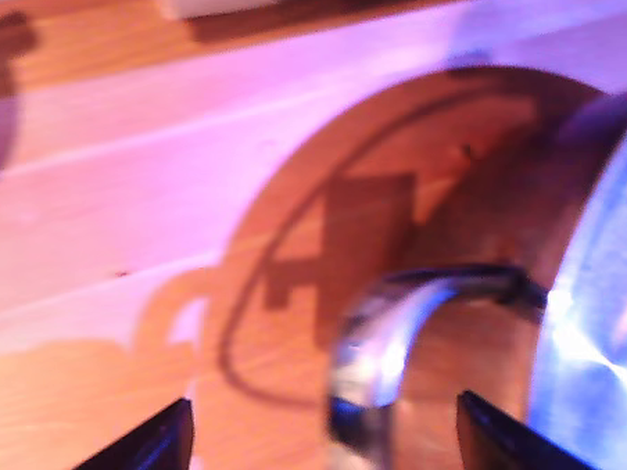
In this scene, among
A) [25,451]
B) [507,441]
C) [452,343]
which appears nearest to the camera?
[507,441]

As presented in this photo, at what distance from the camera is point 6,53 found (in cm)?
21.7

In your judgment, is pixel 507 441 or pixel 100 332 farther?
pixel 100 332

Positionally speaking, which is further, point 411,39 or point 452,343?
point 411,39

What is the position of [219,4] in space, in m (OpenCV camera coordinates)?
(-0.032, -0.079, 0.222)

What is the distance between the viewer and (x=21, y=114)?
0.218 m

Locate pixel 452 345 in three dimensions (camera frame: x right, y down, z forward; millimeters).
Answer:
(35, 28, 158)

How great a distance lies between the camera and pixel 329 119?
0.798 ft

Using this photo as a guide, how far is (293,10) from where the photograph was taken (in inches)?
9.48

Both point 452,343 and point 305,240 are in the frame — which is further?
point 305,240

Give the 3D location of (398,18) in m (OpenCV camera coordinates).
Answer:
(0.033, -0.083, 0.251)

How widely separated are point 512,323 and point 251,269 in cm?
11.2

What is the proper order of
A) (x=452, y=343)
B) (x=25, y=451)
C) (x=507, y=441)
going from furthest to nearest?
1. (x=25, y=451)
2. (x=452, y=343)
3. (x=507, y=441)

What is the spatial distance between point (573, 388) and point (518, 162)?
3.84 inches

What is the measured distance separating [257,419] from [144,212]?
0.287 ft

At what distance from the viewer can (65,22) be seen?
0.222 meters

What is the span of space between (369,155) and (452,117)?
0.038 meters

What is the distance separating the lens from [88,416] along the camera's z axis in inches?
8.61

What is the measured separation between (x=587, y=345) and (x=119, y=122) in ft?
0.677

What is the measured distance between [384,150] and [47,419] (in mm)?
159

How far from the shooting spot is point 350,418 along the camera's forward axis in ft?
0.437

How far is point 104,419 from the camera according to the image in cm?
22.0

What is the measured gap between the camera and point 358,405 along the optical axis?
0.132 meters
